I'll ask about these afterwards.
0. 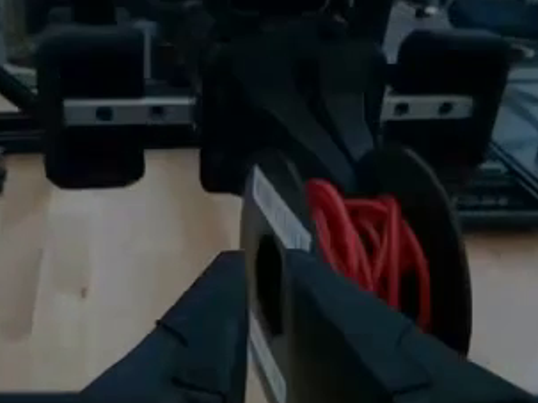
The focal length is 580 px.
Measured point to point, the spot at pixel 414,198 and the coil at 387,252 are 1.8 centimeters apart.
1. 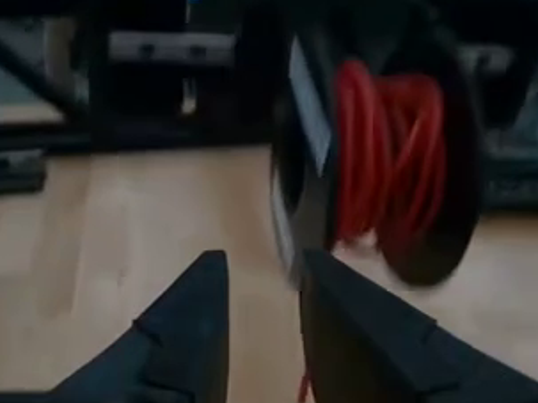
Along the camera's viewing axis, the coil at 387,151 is 16.7 centimeters out.
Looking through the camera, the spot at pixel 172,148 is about 69.9 centimeters away.
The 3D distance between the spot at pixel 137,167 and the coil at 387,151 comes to 51.7 centimeters.
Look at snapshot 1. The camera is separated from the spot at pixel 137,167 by 64.9 centimeters.
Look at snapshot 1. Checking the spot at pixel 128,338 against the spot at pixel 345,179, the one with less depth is the spot at pixel 128,338.
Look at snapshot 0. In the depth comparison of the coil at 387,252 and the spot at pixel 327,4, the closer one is the coil at 387,252.
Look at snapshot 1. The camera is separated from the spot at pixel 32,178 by 60.2 centimeters.
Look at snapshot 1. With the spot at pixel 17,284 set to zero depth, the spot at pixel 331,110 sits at -28.5 centimeters.
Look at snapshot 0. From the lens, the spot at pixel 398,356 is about 6.8 centimeters away.
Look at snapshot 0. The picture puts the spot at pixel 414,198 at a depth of 15.8 centimeters.
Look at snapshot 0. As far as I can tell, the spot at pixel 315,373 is 8.6 centimeters from the camera.
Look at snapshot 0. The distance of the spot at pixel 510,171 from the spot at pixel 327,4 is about 50.7 centimeters.
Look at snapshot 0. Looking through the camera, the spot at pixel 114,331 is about 43.9 centimeters away.
